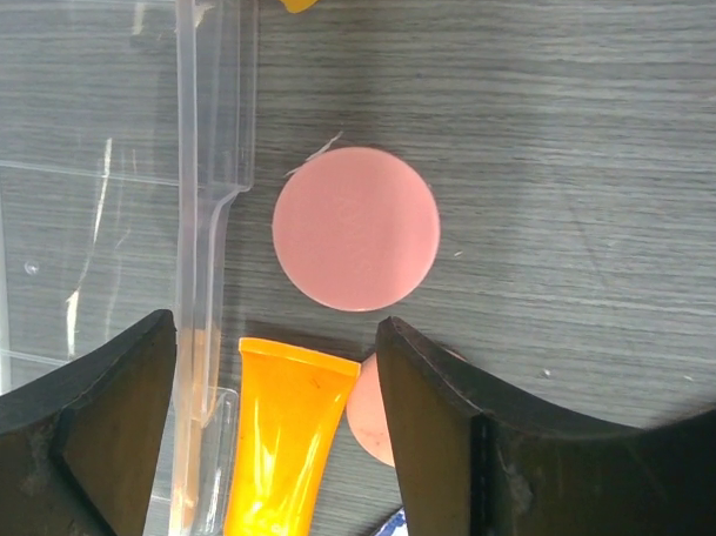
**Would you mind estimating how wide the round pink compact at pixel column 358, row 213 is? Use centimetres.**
5.4 cm.

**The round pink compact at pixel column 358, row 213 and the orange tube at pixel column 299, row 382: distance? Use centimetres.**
6.9 cm.

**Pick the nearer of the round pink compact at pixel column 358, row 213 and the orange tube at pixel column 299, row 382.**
The round pink compact.

